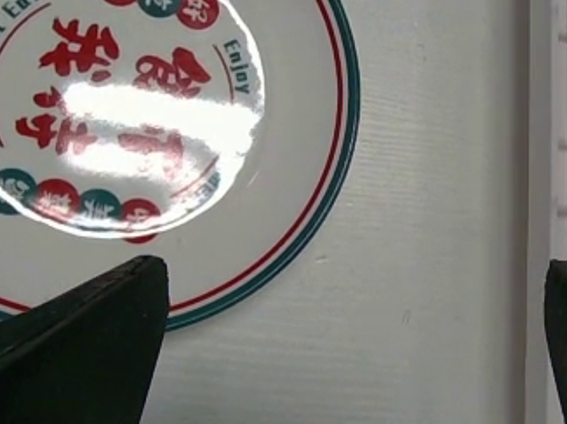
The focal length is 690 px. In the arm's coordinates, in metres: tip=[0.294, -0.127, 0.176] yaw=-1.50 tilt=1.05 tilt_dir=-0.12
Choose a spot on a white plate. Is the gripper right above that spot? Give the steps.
White plate: pixel (96, 87)
Spot straight below the gripper: (259, 282)
Gap right in the image ≈ -0.068 m
Gap up in the image ≈ 0.080 m
Image right, in the arm's axes = (cos(yaw), sin(yaw)) = (cos(-1.50), sin(-1.50)) = (0.071, -0.997)
Image up, in the arm's axes = (-sin(yaw), cos(yaw)) = (0.997, 0.071)
Move = gap right × image right + gap up × image up = -0.068 × (0.071, -0.997) + 0.080 × (0.997, 0.071) = (0.075, 0.073) m
Target = tip + move = (0.294, -0.127) + (0.075, 0.073) = (0.369, -0.054) m
Length of the move = √(0.075² + 0.073²) = 0.105 m
Lined up (within 0.02 m)? 0.105 ≥ 0.02, so no
